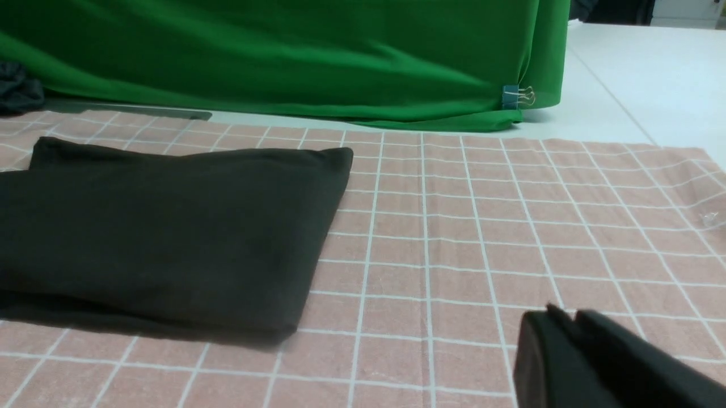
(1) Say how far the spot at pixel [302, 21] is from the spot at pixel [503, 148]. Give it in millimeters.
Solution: ~298 mm
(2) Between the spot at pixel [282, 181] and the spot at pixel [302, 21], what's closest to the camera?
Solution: the spot at pixel [282, 181]
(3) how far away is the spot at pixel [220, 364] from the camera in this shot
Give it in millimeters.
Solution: ~325 mm
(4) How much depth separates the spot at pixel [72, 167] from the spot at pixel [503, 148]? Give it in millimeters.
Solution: ~141 mm
